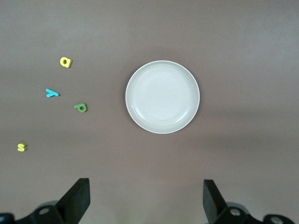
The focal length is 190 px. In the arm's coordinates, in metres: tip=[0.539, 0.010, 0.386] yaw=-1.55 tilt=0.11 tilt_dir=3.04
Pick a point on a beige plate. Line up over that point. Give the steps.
Beige plate: pixel (162, 97)
Going straight down, the gripper lands at: (157, 103)
Offset right in the image ≈ 0.014 m
Offset up in the image ≈ 0.018 m
Image right, in the arm's axes = (cos(yaw), sin(yaw)) = (cos(-1.55), sin(-1.55)) = (0.021, -1.000)
Image up, in the arm's axes = (-sin(yaw), cos(yaw)) = (1.000, 0.021)
Move = offset right × image right + offset up × image up = 0.014 × (0.021, -1.000) + 0.018 × (1.000, 0.021) = (0.018, -0.014) m
Target = tip + move = (0.539, 0.010) + (0.018, -0.014) = (0.557, -0.004) m
Length of the move = √(0.018² + (-0.014)²) = 0.023 m
Lined up before moving (within 0.02 m)? 0.023 ≥ 0.02, so no
